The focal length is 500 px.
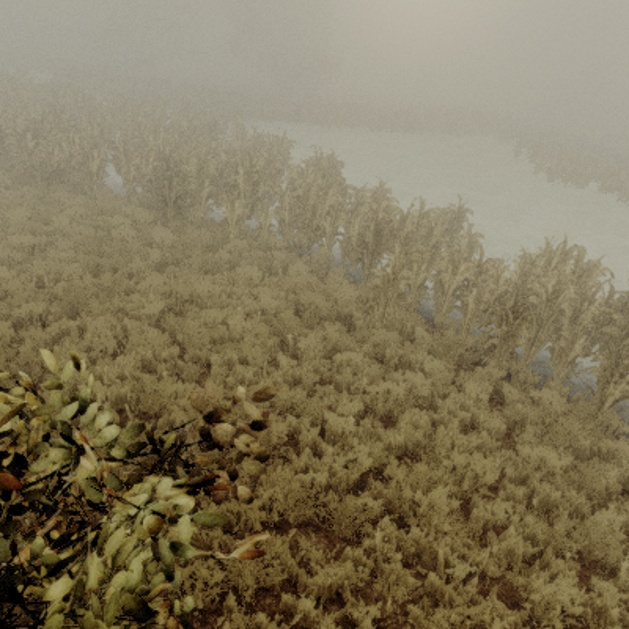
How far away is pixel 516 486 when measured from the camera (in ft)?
22.9

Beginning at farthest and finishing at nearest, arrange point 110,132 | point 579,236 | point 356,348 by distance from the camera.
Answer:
point 110,132 > point 579,236 > point 356,348

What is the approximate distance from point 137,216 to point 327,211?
17.9 feet

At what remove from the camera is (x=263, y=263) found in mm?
11690

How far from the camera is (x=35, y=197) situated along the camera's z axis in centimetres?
1466

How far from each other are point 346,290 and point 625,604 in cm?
703

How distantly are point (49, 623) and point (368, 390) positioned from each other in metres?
6.26

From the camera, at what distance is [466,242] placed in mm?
13203

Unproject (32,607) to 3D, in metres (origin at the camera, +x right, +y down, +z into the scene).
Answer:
(-2.04, 2.12, 3.45)

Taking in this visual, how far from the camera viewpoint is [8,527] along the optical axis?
2.62 meters

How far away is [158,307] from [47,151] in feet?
33.3

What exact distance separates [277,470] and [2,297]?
269 inches

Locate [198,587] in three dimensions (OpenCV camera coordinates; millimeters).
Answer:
(-1084, 2543, 4556)

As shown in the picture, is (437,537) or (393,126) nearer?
(437,537)

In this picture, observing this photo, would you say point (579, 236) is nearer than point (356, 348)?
No

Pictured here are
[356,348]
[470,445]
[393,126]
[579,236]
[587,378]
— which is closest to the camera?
[470,445]

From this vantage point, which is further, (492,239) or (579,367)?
(492,239)

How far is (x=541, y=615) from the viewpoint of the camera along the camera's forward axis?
5267 mm

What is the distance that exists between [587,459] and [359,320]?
15.2 feet

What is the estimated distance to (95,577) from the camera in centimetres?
195

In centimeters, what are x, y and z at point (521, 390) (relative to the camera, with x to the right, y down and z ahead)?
(358, 134, 901)
